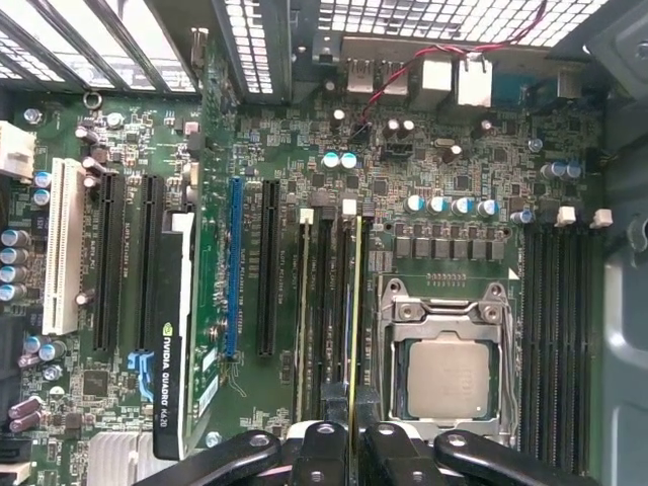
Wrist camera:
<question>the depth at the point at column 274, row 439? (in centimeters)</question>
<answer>10.3 centimeters.</answer>
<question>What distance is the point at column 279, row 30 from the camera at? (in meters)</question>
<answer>0.149 meters.</answer>
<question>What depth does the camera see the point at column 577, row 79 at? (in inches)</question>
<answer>7.9 inches.</answer>
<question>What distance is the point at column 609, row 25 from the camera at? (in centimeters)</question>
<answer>16.7 centimeters.</answer>
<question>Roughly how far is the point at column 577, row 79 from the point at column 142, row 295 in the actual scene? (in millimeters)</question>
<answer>247 millimeters.</answer>
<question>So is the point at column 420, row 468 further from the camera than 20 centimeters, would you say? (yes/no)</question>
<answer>No.</answer>
